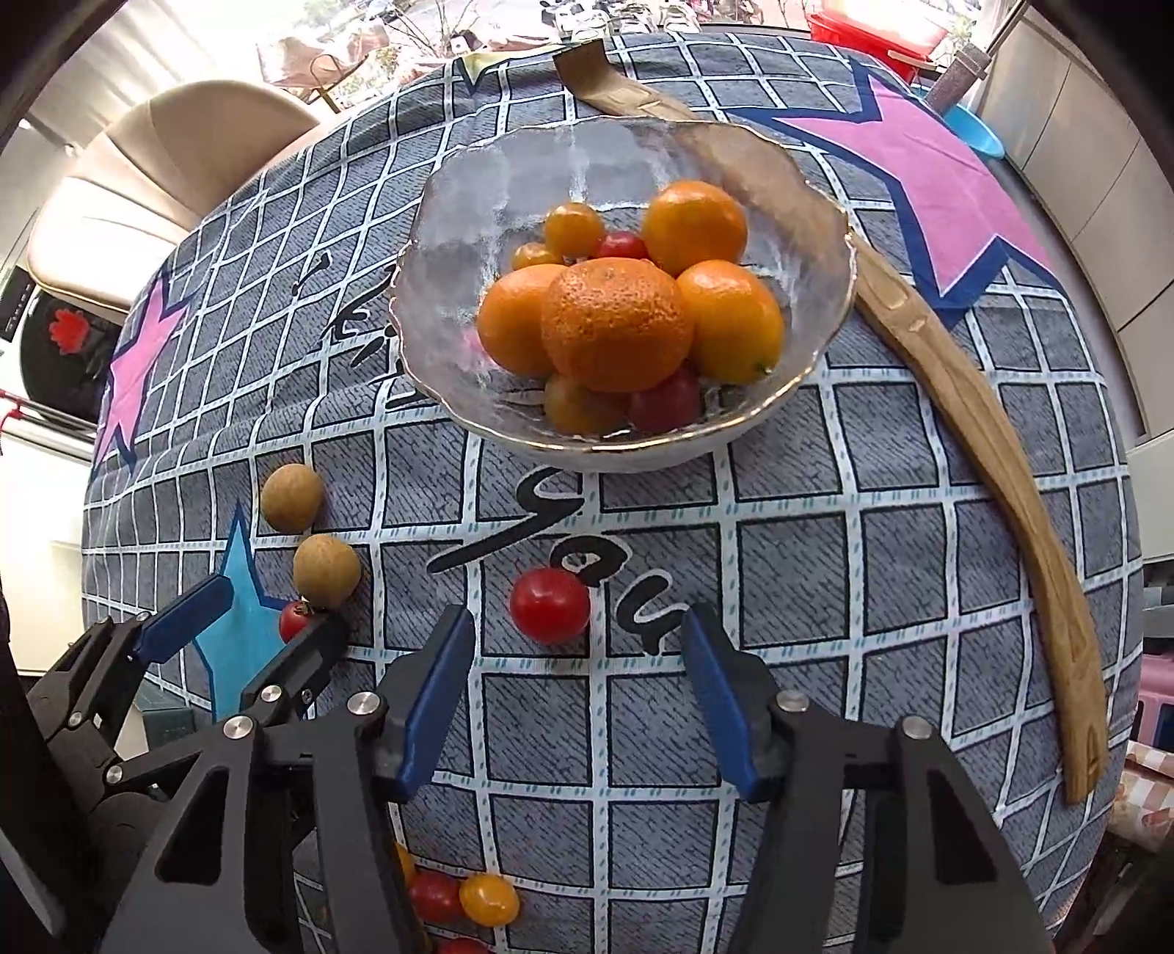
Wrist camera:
Do you know how wide the red tomato at <548, 601> is? Round it.

Approximately 2 cm.

Between the red tomato at <548, 601> and the blue star at <242, 641>, which is at greater depth?

The blue star.

Say the depth of the stray orange fruit at <695, 223>. Round it.

Approximately 11 cm.

